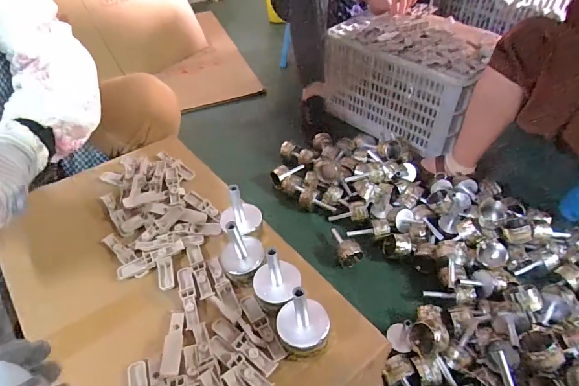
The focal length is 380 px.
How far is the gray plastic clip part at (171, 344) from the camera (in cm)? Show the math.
Endpoints: (177, 312), (168, 377)
Actual size ≈ 8.1 cm
Size in the image = √((177 - 168)² + (377 - 312)²) = 66 px
Distance = focal length × actual size / size in the image = 380 × 8.1 / 66 = 46.6 cm
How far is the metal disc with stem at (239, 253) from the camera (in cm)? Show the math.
Endpoints: (226, 232), (264, 259)
Actual size ≈ 6.3 cm
Size in the image = √((264 - 226)² + (259 - 232)²) = 47 px
Distance = focal length × actual size / size in the image = 380 × 6.3 / 47 = 50.9 cm
